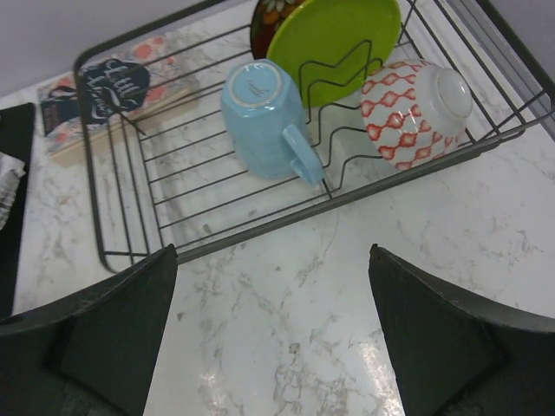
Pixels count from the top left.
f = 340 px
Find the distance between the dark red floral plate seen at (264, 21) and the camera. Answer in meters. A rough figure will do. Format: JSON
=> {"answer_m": 0.35}
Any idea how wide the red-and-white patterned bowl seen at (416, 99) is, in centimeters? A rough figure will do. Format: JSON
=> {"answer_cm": 10}
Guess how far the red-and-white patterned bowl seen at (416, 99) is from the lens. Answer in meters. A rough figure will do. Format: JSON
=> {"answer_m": 0.29}
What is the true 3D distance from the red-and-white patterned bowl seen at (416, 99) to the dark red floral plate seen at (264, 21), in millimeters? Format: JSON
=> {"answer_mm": 174}
